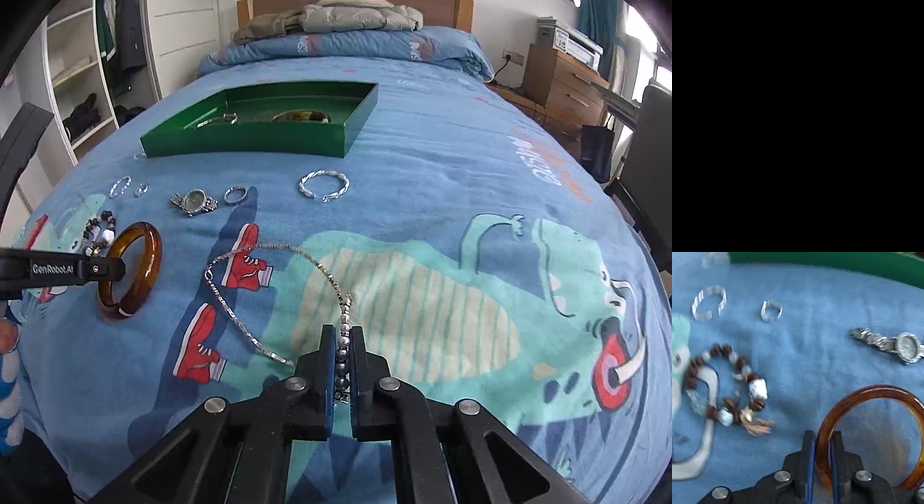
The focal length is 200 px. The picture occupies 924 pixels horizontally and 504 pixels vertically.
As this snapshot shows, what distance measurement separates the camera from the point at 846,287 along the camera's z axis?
0.176m

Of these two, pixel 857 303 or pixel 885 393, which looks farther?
pixel 857 303

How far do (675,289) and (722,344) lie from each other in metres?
0.129

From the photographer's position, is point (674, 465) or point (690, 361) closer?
point (674, 465)

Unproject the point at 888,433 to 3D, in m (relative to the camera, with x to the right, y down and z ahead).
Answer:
(0.059, 0.037, 0.121)

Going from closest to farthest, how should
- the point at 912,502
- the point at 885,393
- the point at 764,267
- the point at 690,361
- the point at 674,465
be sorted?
the point at 912,502 < the point at 885,393 < the point at 674,465 < the point at 690,361 < the point at 764,267

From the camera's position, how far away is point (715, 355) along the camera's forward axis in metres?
0.160

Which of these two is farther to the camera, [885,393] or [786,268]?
[786,268]

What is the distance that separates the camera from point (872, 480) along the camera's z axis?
7.0cm

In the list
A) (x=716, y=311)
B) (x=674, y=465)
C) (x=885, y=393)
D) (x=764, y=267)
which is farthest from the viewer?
(x=764, y=267)

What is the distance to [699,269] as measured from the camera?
0.705 feet

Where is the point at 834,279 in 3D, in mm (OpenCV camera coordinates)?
(34, -98, 182)

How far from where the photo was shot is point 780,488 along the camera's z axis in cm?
7.1

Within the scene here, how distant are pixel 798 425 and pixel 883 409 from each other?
0.058 metres

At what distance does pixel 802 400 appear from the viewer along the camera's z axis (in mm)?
138

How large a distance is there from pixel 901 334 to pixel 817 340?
0.220 ft

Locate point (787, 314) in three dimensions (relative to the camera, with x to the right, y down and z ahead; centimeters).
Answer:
(-1.0, -5.3, 16.8)

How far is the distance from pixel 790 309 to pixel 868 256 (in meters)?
0.095

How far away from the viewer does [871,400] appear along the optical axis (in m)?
0.131

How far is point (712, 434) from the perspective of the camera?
0.136m

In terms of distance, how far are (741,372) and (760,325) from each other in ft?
0.146

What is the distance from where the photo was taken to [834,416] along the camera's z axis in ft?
0.365
